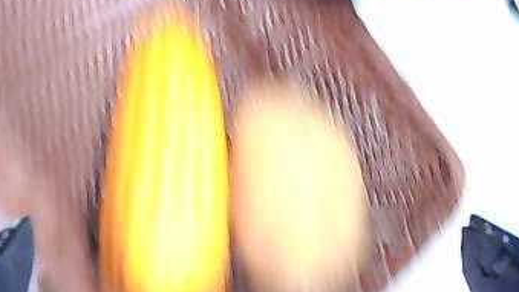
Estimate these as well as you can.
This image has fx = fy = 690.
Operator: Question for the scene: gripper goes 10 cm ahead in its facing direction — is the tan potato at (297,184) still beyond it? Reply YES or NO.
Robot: YES
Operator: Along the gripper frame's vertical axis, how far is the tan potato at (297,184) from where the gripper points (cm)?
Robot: down by 7.3 cm
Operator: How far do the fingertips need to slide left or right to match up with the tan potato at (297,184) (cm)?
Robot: right by 2.1 cm
